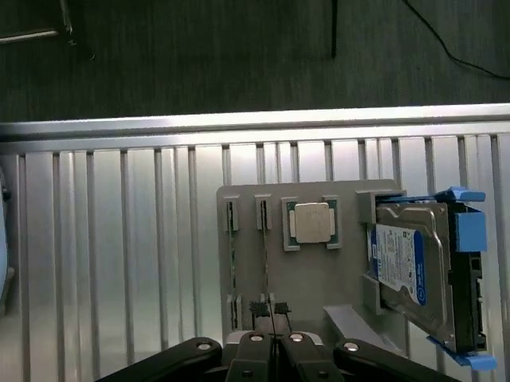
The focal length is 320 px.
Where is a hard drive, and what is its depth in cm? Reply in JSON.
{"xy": [429, 282], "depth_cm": 23.2}
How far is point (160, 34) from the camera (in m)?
1.239
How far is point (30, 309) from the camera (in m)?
0.355
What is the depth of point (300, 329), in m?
0.352
